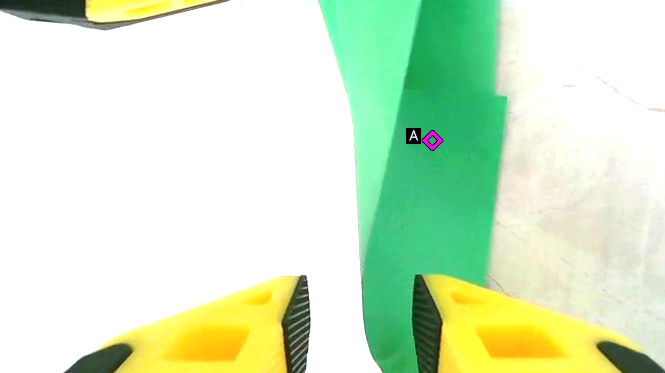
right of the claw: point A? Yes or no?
yes
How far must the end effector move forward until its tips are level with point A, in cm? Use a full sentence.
Along where the gripper points, the separation between its tips and point A is 3.8 cm.
